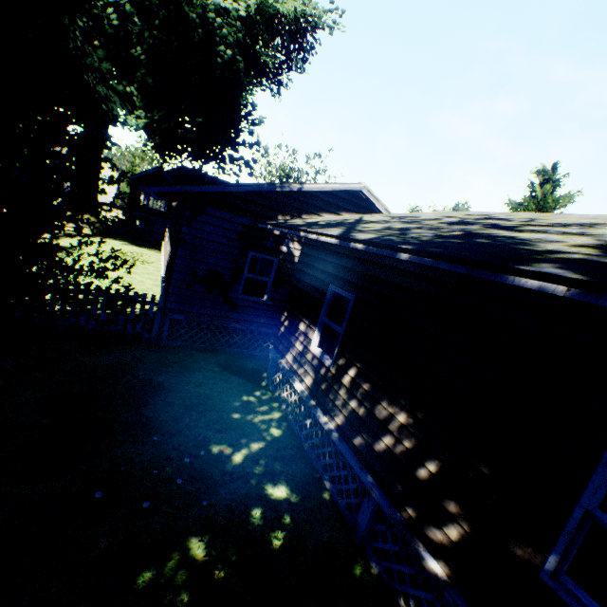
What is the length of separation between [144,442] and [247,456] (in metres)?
1.90

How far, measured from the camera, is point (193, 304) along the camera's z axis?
9.59m

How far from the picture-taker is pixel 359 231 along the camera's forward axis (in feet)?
15.6

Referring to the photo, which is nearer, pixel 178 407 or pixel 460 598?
pixel 460 598

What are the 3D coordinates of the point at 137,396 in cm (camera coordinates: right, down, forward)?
(-370, 208, 674)

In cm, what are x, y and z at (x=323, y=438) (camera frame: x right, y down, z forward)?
(41, 275, 618)

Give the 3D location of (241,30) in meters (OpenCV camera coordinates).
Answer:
(-3.78, -16.59, 18.47)

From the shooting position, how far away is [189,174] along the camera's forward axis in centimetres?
4378

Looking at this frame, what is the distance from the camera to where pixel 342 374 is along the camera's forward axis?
587 centimetres

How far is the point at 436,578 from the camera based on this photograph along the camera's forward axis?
348cm

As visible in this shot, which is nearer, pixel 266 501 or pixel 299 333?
pixel 266 501

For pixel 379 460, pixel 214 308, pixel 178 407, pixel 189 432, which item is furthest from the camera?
pixel 214 308

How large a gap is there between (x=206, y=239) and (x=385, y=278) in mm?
6049

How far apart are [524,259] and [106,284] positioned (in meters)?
15.8

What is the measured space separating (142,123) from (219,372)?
2028cm

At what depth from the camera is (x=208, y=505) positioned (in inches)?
185

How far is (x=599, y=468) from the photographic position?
8.34 ft

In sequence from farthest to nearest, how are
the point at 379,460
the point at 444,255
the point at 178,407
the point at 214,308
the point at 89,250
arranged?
the point at 89,250, the point at 214,308, the point at 178,407, the point at 379,460, the point at 444,255

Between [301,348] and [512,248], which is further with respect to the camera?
[301,348]

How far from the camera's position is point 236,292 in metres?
10.0

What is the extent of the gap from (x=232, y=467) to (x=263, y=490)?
0.72 metres

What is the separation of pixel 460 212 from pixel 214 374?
9073mm

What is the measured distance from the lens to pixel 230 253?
378 inches
